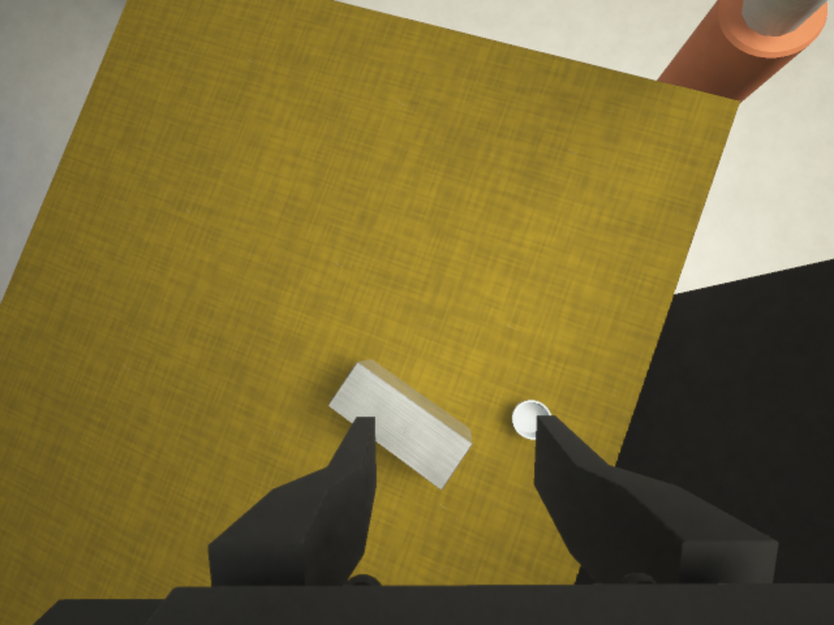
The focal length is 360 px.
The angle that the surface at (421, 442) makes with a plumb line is 90 degrees.
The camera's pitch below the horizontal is 82 degrees.
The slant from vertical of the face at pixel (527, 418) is 90 degrees.
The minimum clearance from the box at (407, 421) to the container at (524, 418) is 3.9 centimeters.
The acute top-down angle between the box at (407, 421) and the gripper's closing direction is 35 degrees.
